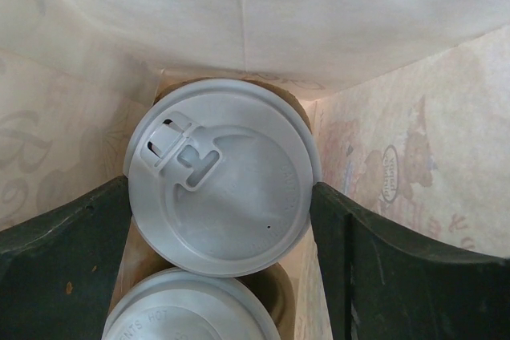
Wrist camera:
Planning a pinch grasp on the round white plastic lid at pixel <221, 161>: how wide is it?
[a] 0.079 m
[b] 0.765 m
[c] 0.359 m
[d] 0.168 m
a
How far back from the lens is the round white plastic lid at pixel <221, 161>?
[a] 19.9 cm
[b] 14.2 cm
b
